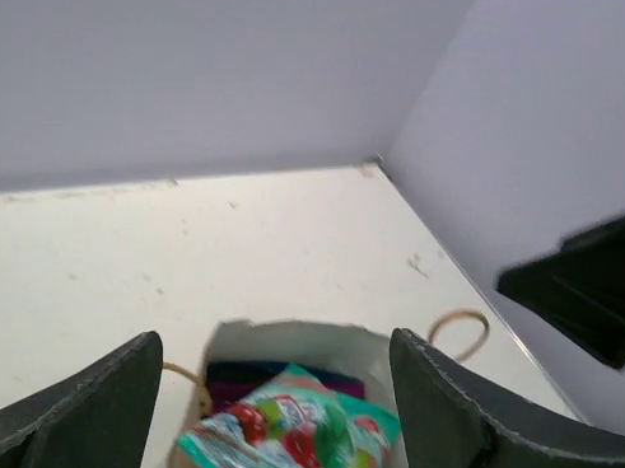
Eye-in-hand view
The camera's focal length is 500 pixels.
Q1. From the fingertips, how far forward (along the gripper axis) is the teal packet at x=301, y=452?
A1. 34 mm

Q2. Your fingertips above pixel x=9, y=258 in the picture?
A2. no

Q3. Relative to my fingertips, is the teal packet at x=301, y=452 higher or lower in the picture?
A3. lower

